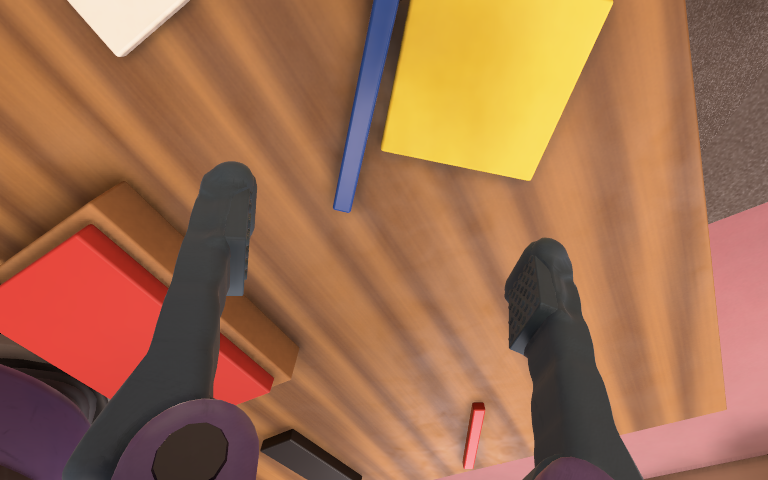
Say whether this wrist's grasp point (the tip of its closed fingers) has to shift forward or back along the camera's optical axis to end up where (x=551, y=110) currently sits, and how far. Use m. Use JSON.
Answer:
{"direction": "forward", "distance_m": 0.068}

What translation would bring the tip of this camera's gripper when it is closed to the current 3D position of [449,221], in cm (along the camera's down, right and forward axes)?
(-1.1, 4.5, 12.4)

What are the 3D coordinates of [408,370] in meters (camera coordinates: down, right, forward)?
(0.131, 0.025, 0.354)

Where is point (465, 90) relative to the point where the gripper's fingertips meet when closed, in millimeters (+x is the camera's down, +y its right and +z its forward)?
(-82, 43, 63)

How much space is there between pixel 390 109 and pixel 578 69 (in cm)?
10.5

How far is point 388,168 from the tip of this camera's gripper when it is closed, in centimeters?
11.2

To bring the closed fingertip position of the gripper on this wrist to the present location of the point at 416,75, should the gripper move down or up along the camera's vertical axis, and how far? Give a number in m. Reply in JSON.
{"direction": "up", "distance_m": 0.088}

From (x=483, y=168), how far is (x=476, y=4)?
0.088 meters

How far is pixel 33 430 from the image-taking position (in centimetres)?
41.3

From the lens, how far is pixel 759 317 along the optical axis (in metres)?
1.164

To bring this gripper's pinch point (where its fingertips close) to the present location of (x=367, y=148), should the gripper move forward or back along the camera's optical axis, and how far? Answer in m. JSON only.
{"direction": "forward", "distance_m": 0.095}

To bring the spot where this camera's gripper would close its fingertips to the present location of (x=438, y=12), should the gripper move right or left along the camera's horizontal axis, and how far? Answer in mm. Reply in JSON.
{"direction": "right", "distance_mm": 25}

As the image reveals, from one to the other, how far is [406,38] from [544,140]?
101mm

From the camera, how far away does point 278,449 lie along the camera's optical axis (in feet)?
1.368

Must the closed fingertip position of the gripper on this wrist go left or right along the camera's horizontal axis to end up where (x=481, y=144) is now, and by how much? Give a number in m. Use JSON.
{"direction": "right", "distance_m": 0.057}

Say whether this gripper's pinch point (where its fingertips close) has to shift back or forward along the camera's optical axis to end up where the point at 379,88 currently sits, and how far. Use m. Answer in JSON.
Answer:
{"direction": "forward", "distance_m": 0.075}

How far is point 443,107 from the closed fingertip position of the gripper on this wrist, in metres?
0.106

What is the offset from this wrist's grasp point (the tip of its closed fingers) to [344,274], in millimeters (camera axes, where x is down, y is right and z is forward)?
(31, -35, 153)

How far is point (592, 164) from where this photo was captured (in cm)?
23.3

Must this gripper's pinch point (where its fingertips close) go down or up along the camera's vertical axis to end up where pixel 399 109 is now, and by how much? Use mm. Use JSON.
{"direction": "up", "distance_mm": 73}
